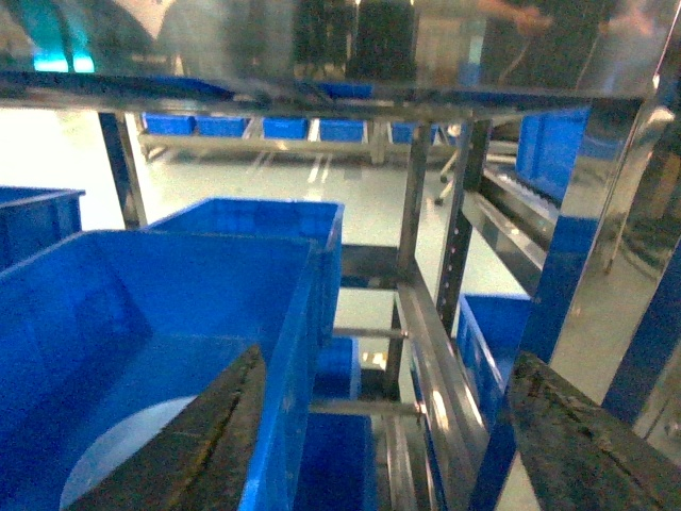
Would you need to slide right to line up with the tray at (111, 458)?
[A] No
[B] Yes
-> A
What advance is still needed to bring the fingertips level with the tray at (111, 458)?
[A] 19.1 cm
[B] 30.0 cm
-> A
